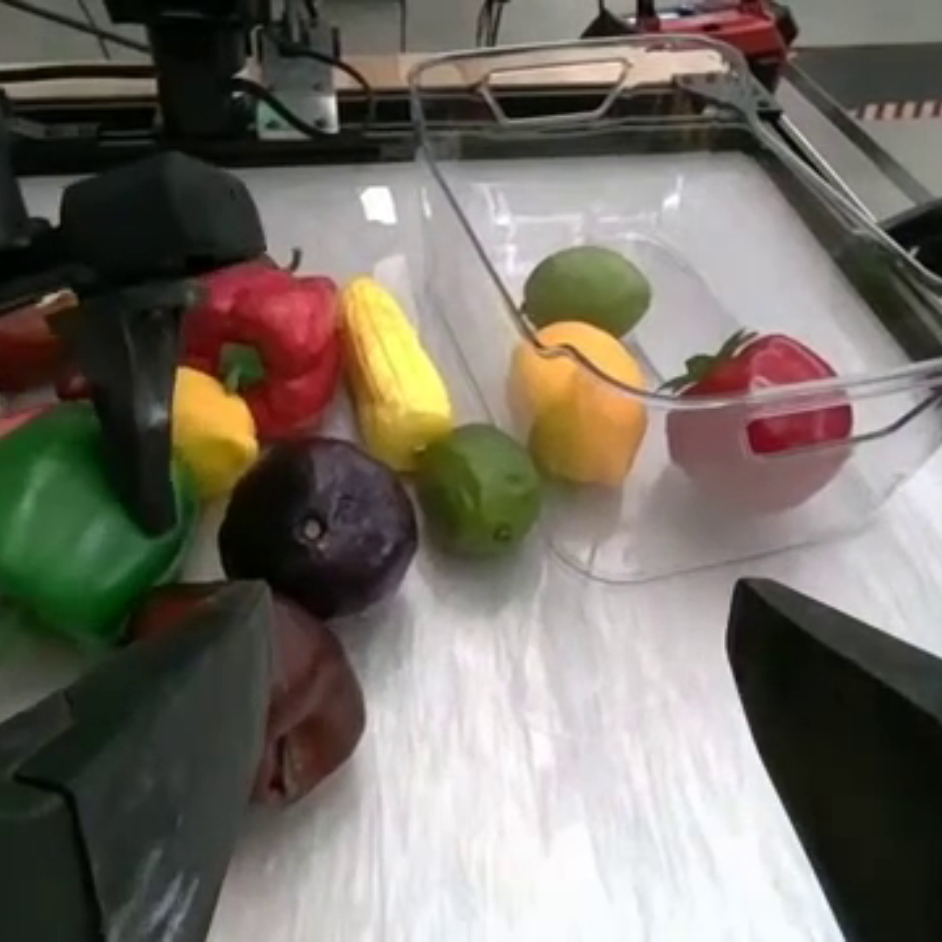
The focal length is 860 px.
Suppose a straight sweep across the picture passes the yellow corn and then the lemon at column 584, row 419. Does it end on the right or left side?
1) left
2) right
2) right
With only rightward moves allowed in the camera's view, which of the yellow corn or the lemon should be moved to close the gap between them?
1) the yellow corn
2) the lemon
1) the yellow corn
